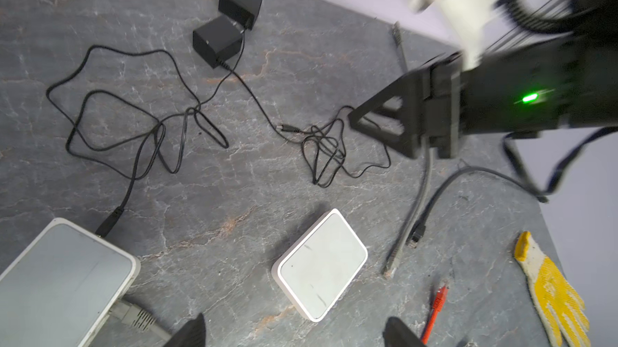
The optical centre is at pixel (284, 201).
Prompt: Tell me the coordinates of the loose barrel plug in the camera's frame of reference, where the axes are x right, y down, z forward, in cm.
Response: [-0.2, -9.0, 31.1]

